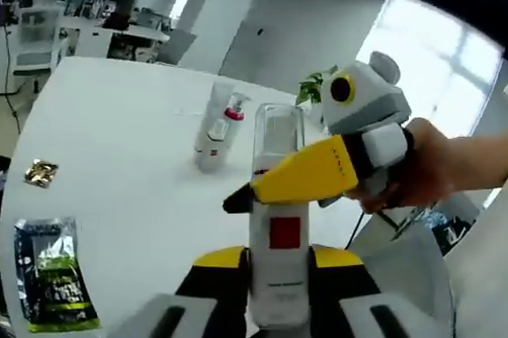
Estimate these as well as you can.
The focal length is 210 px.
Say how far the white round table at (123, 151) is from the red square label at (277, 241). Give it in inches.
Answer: About 16.0 inches, straight-line.
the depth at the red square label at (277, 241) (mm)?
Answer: It's 97 millimetres away.
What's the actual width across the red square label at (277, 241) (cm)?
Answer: It's about 1.5 centimetres across.
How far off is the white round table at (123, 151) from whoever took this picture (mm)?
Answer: Around 352 millimetres.
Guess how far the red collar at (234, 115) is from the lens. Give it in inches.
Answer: Its depth is about 16.9 inches.
